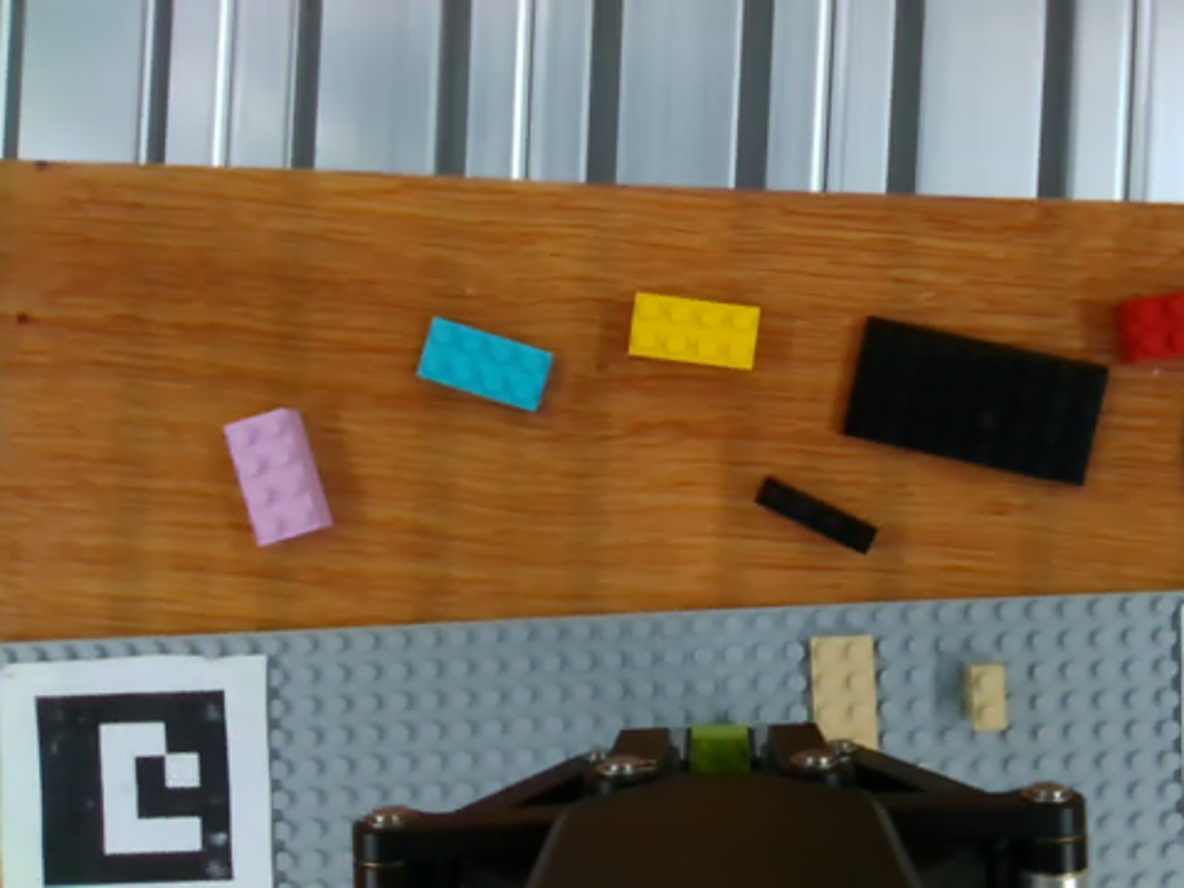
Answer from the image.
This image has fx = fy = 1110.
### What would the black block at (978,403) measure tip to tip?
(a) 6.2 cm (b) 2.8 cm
a

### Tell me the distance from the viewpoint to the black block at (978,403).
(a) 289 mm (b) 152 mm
a

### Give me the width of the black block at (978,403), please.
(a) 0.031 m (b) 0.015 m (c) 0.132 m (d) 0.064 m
a

